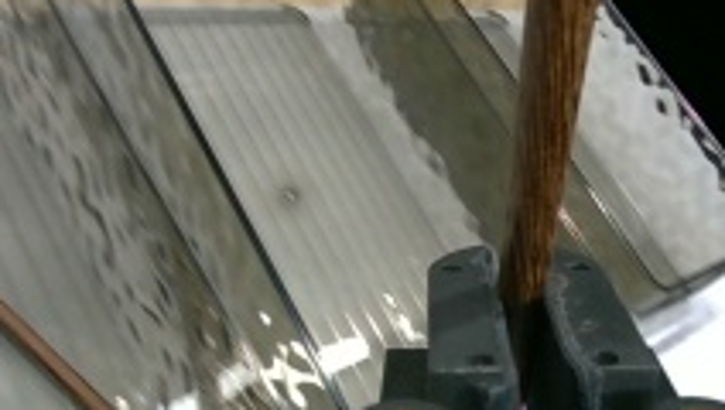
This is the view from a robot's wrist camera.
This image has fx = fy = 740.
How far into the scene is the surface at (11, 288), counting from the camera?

28.4 cm

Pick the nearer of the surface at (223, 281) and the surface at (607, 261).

The surface at (223, 281)

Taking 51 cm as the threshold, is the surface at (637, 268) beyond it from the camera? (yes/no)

No

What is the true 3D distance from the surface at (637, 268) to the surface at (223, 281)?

19.0 cm

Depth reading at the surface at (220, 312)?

22.9 cm

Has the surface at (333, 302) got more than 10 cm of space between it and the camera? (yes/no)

Yes

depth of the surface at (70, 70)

27.3 cm

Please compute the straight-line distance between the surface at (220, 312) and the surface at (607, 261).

19.9 cm

